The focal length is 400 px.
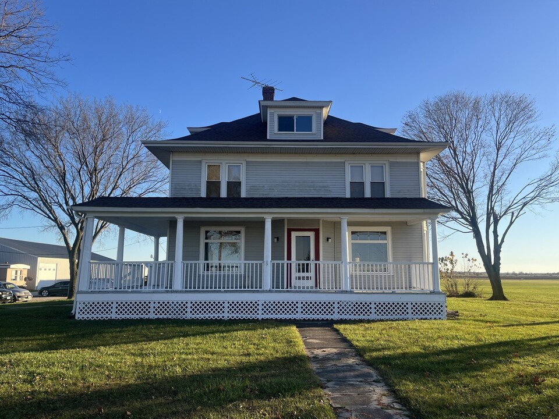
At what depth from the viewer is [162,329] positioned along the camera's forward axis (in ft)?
34.9

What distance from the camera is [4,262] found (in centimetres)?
4128

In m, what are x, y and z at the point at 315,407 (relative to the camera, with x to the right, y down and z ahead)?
(0.45, 2.46, 4.96)

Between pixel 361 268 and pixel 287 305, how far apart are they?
2822 mm

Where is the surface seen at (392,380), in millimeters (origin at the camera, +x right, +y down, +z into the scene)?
(1722, 2607, 6062)

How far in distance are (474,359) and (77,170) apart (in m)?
24.5

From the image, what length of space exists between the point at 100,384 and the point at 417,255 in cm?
1194

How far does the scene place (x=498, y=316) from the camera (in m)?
13.4

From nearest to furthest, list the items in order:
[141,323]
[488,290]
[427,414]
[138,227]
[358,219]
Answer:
[427,414] < [141,323] < [358,219] < [138,227] < [488,290]

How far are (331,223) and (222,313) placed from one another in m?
5.22

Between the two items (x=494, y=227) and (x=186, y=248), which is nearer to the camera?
(x=186, y=248)

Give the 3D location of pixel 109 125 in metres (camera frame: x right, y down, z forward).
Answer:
(-10.68, -5.28, 25.02)

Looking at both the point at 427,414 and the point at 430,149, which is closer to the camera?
the point at 427,414

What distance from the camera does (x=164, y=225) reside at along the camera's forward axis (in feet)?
51.5

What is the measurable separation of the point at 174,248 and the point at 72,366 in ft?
26.7

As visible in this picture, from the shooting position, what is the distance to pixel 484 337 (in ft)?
31.1

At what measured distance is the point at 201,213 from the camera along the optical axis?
12.9 metres

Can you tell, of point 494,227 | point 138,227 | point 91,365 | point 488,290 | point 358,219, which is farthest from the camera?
point 488,290

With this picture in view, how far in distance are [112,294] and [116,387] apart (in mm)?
7475

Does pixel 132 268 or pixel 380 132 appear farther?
pixel 380 132

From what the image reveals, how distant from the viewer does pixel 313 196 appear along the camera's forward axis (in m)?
15.1

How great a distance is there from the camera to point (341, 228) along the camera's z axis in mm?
13328

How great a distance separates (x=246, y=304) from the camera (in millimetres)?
12680
